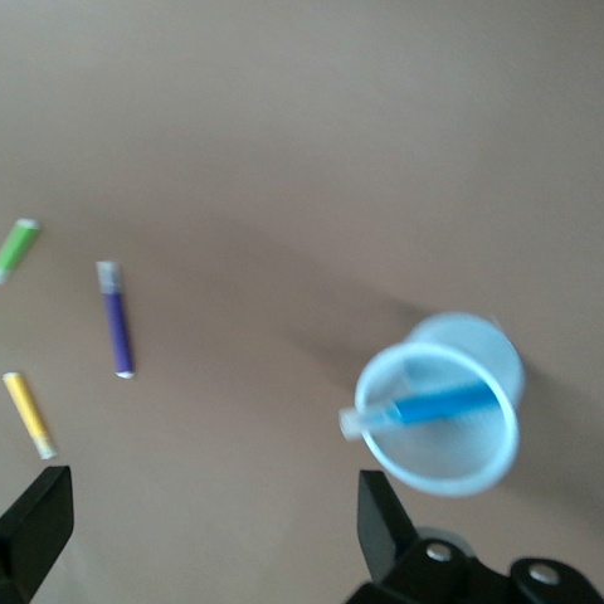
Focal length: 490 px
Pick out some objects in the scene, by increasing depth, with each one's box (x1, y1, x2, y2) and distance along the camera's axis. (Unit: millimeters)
1. translucent plastic cup: [355, 313, 523, 497]; 310 mm
2. blue marker: [340, 383, 498, 440]; 310 mm
3. purple marker: [97, 262, 135, 379]; 537 mm
4. yellow marker: [3, 372, 57, 459]; 689 mm

